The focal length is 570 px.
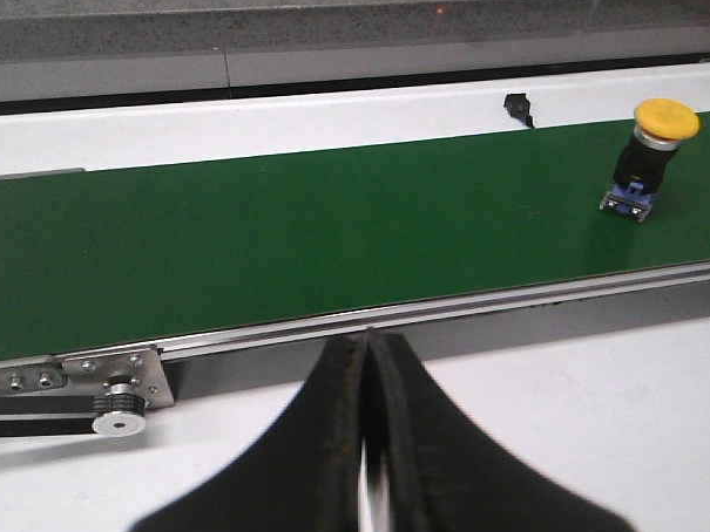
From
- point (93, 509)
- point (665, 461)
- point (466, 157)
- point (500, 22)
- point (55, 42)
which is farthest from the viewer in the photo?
point (500, 22)

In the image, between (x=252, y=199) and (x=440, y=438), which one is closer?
(x=440, y=438)

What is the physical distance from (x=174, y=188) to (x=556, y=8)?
41.7cm

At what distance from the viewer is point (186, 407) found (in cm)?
37.3

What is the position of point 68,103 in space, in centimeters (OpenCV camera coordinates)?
(-28.0, -15.9, 56.6)

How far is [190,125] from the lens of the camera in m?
0.56

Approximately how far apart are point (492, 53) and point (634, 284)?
333 millimetres

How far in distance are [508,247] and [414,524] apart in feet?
1.06

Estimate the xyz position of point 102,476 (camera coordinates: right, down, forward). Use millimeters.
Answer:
(-146, 122, 344)

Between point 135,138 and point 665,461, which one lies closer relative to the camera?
point 665,461

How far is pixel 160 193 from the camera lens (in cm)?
39.7

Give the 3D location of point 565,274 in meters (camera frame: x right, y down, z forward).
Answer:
(0.131, 0.005, 0.359)

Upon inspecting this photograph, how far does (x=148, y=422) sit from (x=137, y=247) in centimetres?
10.9

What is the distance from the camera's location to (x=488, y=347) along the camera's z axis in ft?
1.34

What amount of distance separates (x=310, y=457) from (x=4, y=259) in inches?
13.86

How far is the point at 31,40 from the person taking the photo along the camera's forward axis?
50.4cm

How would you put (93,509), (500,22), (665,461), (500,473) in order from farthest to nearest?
(500,22) → (665,461) → (93,509) → (500,473)

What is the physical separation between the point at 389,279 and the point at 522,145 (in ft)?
0.56

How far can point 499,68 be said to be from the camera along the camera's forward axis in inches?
24.45

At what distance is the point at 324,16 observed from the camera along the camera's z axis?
529 mm

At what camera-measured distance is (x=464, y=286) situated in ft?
1.15

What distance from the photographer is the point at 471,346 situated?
16.09 inches

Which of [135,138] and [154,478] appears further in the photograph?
[135,138]
